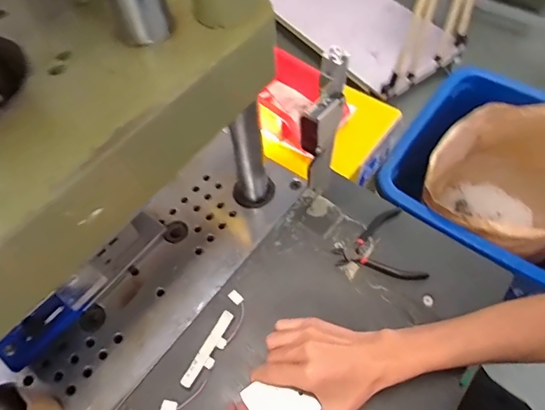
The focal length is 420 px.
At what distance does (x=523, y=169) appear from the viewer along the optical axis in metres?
1.011

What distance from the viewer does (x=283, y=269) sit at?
1.823 ft

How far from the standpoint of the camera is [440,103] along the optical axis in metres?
1.018

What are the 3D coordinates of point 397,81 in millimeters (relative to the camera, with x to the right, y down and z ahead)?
(527, -523, 1753)

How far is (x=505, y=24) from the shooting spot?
197.8 cm

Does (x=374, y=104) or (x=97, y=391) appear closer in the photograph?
(x=97, y=391)

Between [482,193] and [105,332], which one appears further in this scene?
[482,193]

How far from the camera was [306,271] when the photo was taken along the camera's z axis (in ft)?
1.818

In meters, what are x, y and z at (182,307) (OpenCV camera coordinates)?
(-0.117, 0.133, 0.539)

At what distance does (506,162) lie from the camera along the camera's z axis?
1017 millimetres

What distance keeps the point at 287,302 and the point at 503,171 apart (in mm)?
811

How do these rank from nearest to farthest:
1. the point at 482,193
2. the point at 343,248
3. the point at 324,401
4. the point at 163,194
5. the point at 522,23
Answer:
the point at 324,401 < the point at 343,248 < the point at 163,194 < the point at 482,193 < the point at 522,23

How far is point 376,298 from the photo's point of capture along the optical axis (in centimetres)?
53.6

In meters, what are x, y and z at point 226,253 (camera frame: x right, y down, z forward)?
(-0.063, 0.067, 0.575)

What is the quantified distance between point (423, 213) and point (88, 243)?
23.09 inches

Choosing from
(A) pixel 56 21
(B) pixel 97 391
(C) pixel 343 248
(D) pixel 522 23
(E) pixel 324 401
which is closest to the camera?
(A) pixel 56 21

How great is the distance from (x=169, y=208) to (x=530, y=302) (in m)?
0.474

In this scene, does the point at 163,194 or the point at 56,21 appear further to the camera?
the point at 163,194

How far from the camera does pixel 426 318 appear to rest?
524 mm

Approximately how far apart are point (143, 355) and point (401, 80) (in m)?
1.613

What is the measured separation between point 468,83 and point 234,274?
30.82 inches

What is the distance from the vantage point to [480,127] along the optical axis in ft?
2.909

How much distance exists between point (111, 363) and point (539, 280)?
693mm
